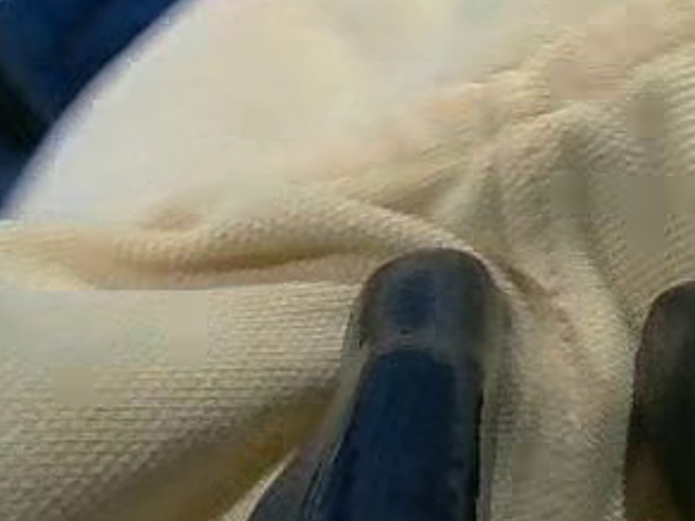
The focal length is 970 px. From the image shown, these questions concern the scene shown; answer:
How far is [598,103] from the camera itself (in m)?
0.102

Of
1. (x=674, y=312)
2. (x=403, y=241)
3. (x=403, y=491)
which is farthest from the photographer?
(x=403, y=241)

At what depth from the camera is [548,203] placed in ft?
0.340

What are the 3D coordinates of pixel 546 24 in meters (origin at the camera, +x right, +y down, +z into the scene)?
(0.024, -0.028, 0.114)

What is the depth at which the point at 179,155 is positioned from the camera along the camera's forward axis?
0.144m

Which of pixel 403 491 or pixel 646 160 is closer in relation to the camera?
pixel 403 491

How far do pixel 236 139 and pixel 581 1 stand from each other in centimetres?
5.4

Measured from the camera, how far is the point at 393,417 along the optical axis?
0.068m

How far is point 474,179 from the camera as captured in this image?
0.110 metres

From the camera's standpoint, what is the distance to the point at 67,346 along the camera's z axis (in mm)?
98

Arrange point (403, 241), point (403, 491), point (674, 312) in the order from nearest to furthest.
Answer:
1. point (403, 491)
2. point (674, 312)
3. point (403, 241)

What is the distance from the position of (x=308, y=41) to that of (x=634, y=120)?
6.4 cm

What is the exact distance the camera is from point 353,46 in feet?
0.460

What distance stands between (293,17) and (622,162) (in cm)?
7.2

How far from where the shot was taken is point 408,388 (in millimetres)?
70

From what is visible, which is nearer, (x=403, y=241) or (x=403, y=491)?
(x=403, y=491)

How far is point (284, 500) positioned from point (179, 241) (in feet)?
0.163

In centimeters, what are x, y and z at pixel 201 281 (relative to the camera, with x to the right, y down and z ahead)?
(-1.6, 0.2, 11.3)

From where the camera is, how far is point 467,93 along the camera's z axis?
0.384ft

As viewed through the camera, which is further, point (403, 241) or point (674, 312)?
point (403, 241)

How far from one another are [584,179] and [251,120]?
0.190 feet

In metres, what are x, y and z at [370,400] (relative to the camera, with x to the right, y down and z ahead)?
(0.002, 0.010, 0.071)
